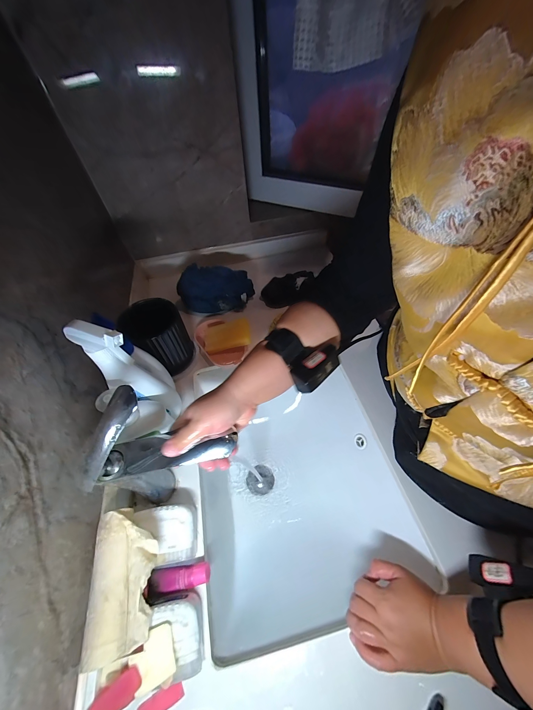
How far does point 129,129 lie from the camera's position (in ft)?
1.75

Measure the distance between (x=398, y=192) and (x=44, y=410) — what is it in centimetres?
43.0

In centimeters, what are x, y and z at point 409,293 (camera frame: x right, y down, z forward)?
(12.4, -5.3, 22.2)

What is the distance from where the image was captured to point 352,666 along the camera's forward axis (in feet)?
1.03

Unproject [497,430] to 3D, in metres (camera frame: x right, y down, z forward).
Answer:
(0.192, 0.062, 0.214)

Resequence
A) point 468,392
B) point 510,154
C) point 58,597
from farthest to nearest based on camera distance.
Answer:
point 58,597
point 468,392
point 510,154

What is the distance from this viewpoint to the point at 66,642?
278mm

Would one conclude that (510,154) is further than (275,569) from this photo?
No

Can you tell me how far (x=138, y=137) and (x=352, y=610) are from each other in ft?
3.01

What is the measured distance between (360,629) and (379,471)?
8.70 inches

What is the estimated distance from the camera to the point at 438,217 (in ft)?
0.56

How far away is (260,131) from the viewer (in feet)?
2.21

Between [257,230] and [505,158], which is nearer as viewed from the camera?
[505,158]

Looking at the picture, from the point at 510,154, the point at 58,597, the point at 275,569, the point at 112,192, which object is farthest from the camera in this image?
the point at 112,192

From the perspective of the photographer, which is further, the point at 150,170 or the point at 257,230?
the point at 257,230

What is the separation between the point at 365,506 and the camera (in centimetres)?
47.0

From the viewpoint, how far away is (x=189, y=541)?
37.2 cm

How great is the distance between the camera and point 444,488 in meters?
0.40

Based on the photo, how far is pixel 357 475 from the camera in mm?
498

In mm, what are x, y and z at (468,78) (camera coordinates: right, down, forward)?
(106, -146, 136)

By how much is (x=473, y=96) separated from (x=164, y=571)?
1.828ft

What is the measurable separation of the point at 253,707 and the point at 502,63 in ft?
1.95

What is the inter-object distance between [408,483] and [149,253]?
0.82 m
